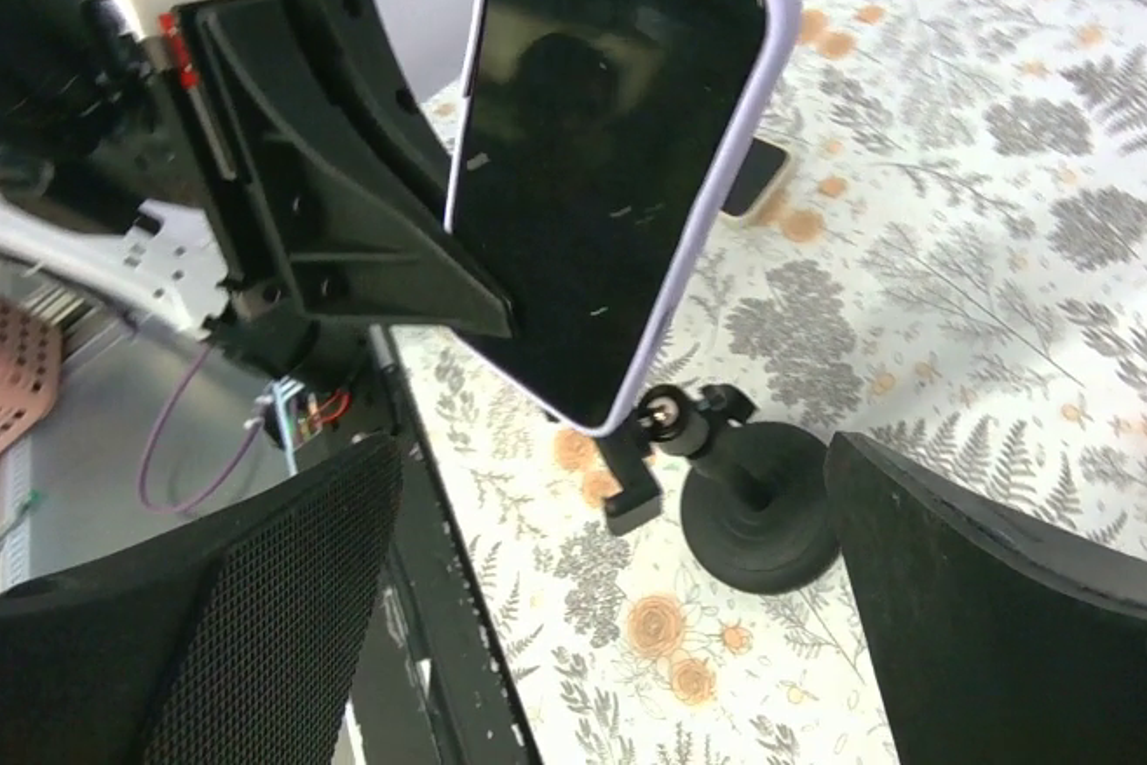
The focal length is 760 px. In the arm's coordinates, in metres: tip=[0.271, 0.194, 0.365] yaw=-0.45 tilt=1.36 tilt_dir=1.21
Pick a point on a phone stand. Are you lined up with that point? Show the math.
Phone stand: at (753, 502)
Spot straight below the gripper: (860, 638)
Offset right in the picture ≈ -0.050 m
Offset up in the picture ≈ 0.080 m
Picture right, in the arm's axes = (cos(yaw), sin(yaw)) = (cos(-0.45), sin(-0.45)) = (0.900, -0.435)
Picture up, in the arm's axes = (-sin(yaw), cos(yaw)) = (0.435, 0.900)
Move = offset right × picture right + offset up × picture up = -0.050 × (0.900, -0.435) + 0.080 × (0.435, 0.900) = (-0.010, 0.094) m
Target = tip + move = (0.271, 0.194) + (-0.010, 0.094) = (0.261, 0.288) m
Distance to move = √((-0.010)² + 0.094²) = 0.095 m
Lined up (within 0.02 m)? 0.095 ≥ 0.02, so no
